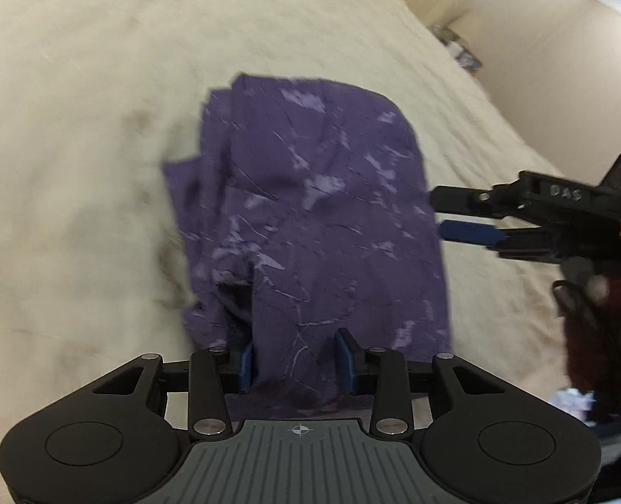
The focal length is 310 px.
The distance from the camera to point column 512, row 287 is 414 millimeters.
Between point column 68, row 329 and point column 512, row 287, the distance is 545 millimeters.
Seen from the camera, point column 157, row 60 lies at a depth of 264 millimeters.
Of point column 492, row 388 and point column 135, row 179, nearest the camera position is point column 492, row 388.
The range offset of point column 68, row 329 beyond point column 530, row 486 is 102 millimeters.
